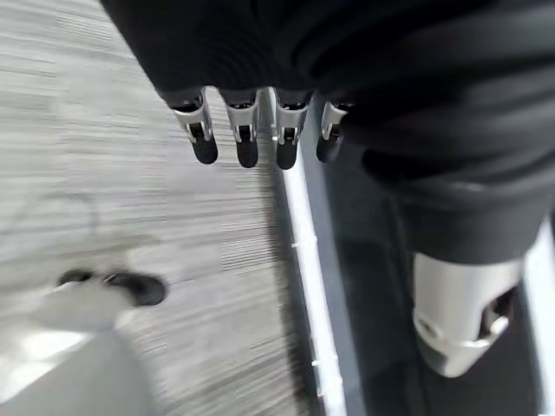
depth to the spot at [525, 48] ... 4.1 cm
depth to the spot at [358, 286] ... 67.9 cm
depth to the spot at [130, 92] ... 61.0 cm
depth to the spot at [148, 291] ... 52.2 cm
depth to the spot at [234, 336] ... 65.5 cm
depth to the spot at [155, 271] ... 58.6 cm
